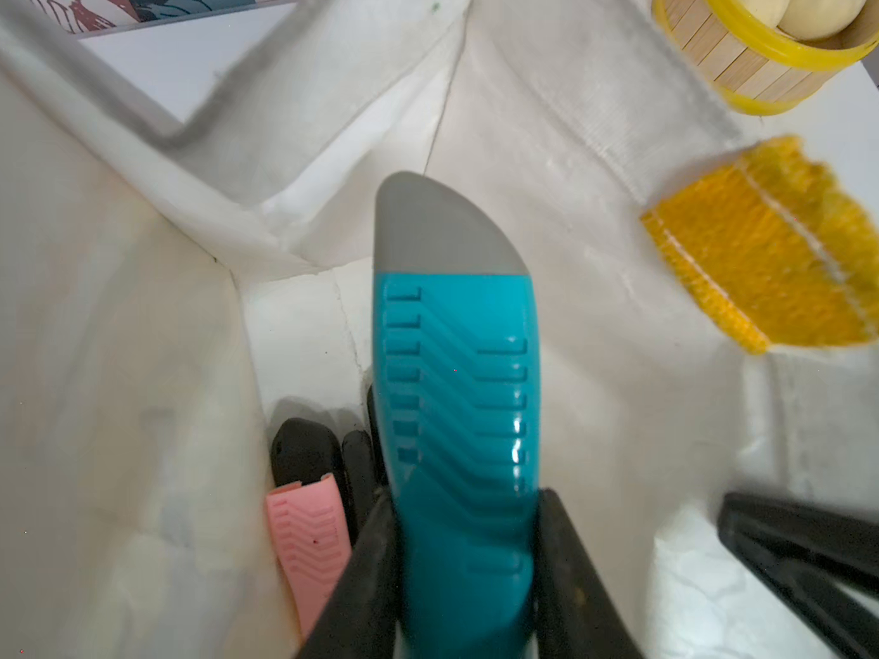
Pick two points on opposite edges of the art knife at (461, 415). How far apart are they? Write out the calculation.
True size ≈ 3.0 cm
Opposite edges: (377, 415), (539, 415)
Size in the image = 539 − 377 = 162 px
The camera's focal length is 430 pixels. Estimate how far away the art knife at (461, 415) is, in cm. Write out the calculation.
Depth = focal length × true size / size in the image = 430 × 3.0 / 162 = 8.0 cm
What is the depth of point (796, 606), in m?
0.09
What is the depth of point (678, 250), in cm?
9.1
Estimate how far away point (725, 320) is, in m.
0.09
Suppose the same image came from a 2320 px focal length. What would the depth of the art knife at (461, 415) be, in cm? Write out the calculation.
Depth = focal length × true size / size in the image = 2320 × 3.0 / 162 = 43.0 cm
